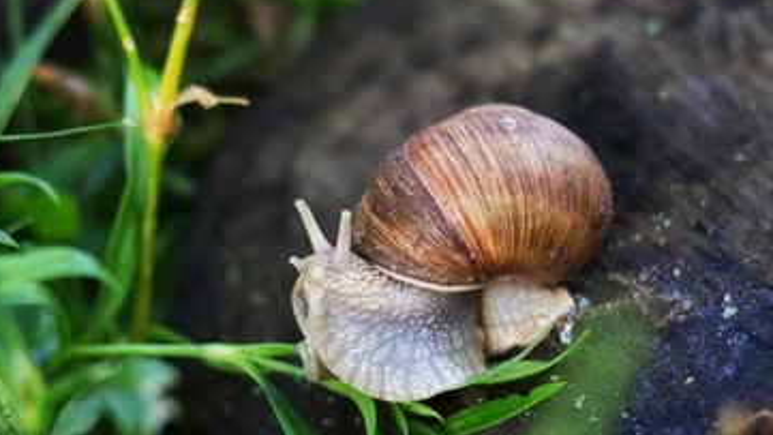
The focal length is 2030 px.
Is the plant stem at (x=174, y=69) more distant from the camera than 6 inches? Answer yes or no.
yes
depth from camera for the snail
No need to be exact. Tell me briefly.
Close to 11 inches.
Relative to the camera, is the surface at (x=358, y=376) nearer than the surface at (x=277, y=163)? Answer yes or no.
yes
More than 20 inches between the camera and the brown striped shell at (x=484, y=202)? Answer yes or no.
no
Can you tell how far the surface at (x=414, y=211) is from the camera? No need to be exact. Tell me briefly.
The surface at (x=414, y=211) sits about 11 inches away.
how far away is the surface at (x=587, y=296) from the camera in this shot
No need to be exact. Tell me briefly.
Roughly 11 inches.
